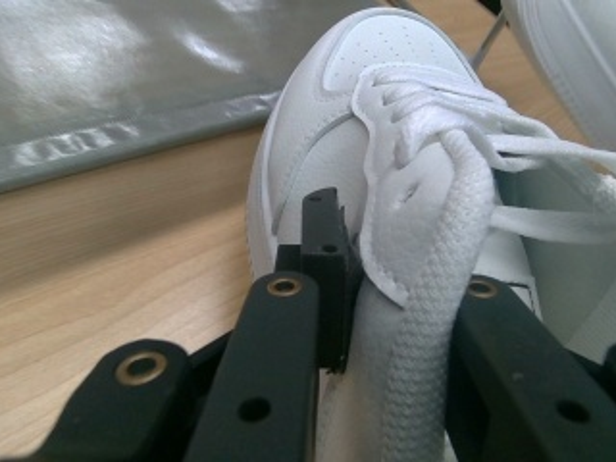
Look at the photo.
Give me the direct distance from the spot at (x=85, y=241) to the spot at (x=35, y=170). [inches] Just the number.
2.0
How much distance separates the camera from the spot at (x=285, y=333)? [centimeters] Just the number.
6.4
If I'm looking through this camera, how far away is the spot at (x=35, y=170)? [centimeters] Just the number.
22.3
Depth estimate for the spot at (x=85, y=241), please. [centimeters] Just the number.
21.1
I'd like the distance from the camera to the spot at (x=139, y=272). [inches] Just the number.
8.3
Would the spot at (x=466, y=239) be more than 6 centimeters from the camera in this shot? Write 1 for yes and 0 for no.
1
